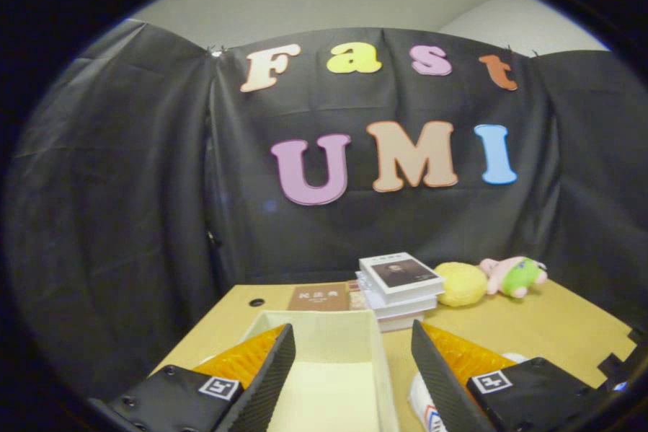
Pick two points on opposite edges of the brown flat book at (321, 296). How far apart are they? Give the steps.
Real size ≈ 17.8 cm
Edge pixels: (291, 298), (350, 296)
Size in the image = sqrt((350 - 291)^2 + (298 - 296)^2) = 59 px
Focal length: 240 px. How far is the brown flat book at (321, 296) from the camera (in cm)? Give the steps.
Distance = focal length * real size / size in the image = 240 * 17.8 / 59 = 72.4 cm
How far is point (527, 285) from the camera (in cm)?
54.5
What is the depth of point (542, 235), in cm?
91.0
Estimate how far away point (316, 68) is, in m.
0.795
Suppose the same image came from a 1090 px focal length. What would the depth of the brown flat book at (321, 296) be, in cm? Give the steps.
Distance = focal length * real size / size in the image = 1090 * 17.8 / 59 = 328.8 cm
